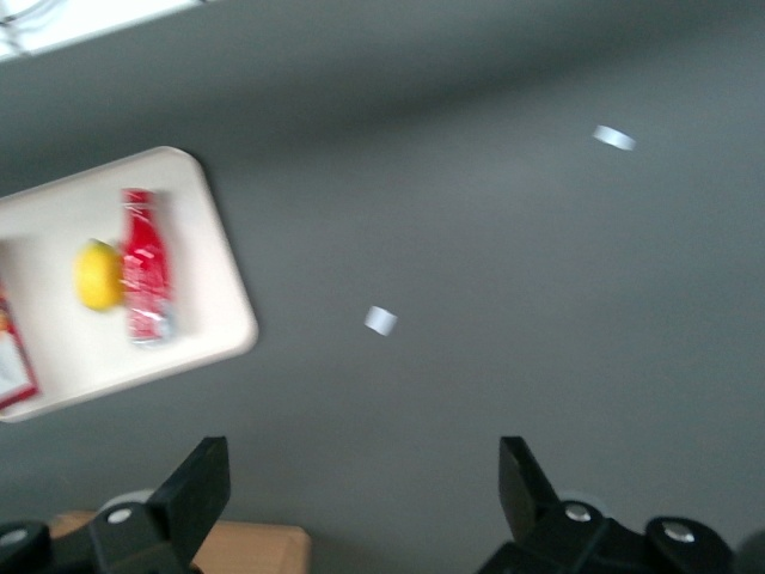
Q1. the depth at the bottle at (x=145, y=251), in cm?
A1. approx. 54.8 centimetres

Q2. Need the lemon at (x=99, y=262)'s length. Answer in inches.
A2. approx. 3.3 inches

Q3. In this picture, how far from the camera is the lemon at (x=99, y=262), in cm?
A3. approx. 54.1 centimetres

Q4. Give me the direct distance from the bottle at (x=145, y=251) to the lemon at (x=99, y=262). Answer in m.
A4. approx. 0.053 metres

